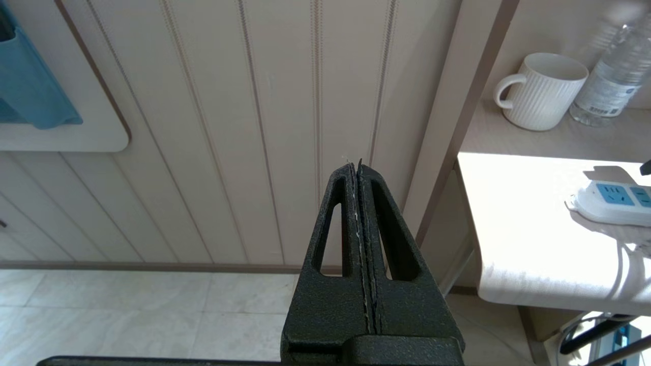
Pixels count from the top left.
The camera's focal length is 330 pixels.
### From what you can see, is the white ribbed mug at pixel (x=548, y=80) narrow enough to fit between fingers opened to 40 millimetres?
No

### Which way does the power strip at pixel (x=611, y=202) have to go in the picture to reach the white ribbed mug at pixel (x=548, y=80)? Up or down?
Up

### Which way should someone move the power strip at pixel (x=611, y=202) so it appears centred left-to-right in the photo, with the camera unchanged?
Left

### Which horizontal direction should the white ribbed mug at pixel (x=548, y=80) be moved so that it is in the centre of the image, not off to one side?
Left

